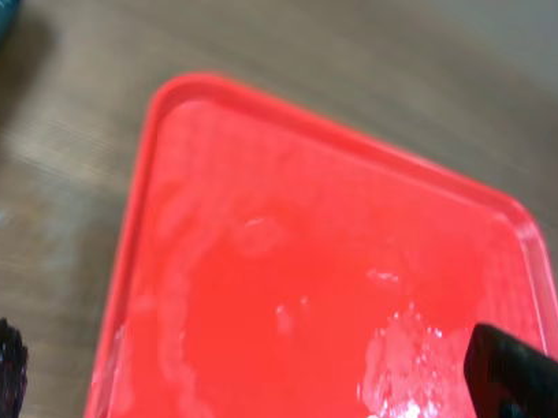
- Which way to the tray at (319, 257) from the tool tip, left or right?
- Right.
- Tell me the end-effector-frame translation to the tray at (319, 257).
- 5.2 cm right; 10.8 cm down; 19.2 cm forward.
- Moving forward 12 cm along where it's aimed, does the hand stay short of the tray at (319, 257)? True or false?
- True.
